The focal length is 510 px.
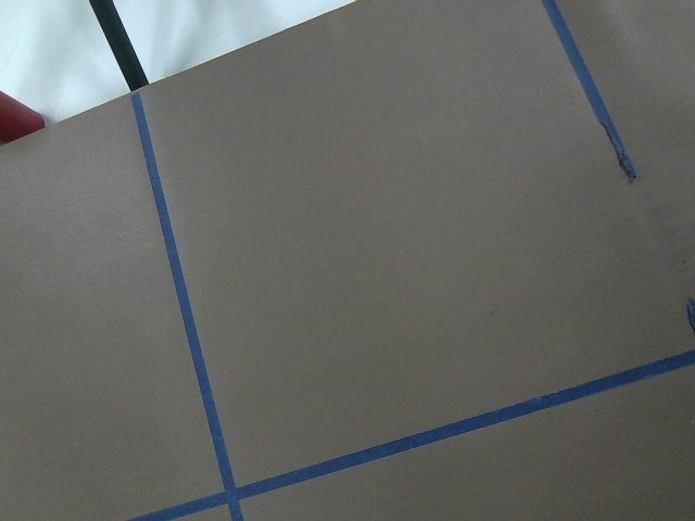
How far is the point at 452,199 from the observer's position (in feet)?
1.451

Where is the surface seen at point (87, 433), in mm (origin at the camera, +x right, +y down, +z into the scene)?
(-241, 157, 465)

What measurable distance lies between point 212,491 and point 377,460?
0.147 meters

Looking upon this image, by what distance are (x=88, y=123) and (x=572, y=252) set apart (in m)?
0.486

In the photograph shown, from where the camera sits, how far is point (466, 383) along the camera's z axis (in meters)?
0.416

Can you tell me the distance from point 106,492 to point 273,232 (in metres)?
0.277

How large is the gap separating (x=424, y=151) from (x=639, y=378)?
0.255 m

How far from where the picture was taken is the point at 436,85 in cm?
46.2

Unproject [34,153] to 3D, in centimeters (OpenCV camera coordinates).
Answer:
(-32.9, -11.5, 52.8)

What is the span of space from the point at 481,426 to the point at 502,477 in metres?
0.041

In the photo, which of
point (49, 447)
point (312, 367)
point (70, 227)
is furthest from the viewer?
point (70, 227)

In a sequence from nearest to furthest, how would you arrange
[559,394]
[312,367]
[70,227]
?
[559,394]
[312,367]
[70,227]

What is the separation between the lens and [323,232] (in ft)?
1.503

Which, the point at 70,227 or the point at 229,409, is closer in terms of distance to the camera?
the point at 229,409

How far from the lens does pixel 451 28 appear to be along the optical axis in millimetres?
468

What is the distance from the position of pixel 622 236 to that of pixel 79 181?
1.674 ft

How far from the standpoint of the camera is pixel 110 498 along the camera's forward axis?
0.452 metres

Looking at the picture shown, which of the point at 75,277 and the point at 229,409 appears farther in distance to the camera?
the point at 75,277

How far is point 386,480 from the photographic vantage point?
1.360 ft

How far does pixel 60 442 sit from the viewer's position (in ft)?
1.537

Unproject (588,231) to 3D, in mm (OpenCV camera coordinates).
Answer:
(199, -26, 418)

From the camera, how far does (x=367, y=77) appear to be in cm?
47.5

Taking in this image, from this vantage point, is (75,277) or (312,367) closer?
(312,367)
